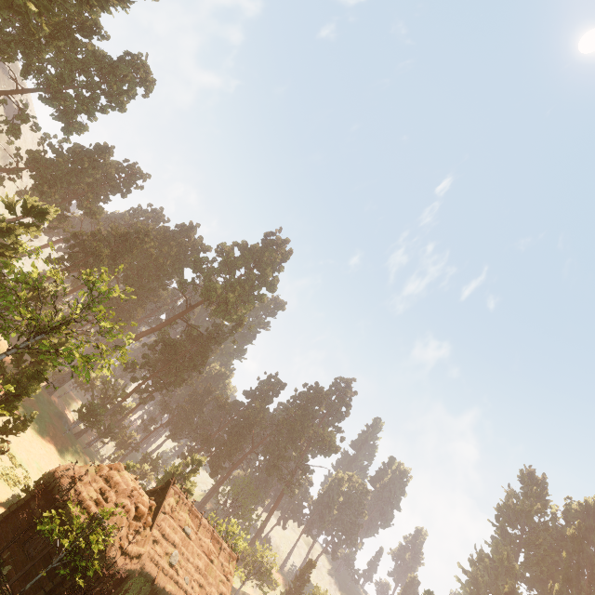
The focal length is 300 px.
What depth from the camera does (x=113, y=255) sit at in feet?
163

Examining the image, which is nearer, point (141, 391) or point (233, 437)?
point (141, 391)

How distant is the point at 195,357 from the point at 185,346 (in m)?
3.41

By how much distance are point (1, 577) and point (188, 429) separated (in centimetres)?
5685

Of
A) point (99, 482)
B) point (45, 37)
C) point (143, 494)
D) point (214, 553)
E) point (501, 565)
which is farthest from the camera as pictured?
point (501, 565)

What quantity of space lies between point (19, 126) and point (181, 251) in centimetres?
2978

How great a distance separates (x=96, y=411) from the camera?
45281mm

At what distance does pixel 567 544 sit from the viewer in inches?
2657

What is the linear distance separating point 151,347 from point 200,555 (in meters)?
38.7

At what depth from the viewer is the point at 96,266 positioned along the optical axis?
4878cm

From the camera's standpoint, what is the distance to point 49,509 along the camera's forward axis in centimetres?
1834

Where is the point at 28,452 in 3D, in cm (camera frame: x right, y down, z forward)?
(-2745, 1579, 3034)

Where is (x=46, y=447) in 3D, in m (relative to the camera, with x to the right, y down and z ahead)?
(-29.87, 17.90, 35.47)

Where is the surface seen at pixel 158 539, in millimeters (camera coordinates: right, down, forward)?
(-10979, 19130, 23500)

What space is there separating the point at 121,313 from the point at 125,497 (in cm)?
4943

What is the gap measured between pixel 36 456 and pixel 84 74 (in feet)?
144

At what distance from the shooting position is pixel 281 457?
65.8 meters

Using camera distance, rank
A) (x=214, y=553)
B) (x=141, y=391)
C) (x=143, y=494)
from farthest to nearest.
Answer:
(x=141, y=391), (x=214, y=553), (x=143, y=494)

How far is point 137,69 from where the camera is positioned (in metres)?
40.5

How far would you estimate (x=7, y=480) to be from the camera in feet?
76.7

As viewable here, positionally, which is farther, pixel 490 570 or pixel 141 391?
pixel 490 570

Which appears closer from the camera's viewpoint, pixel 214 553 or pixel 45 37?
pixel 214 553

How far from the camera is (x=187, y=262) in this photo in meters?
65.2
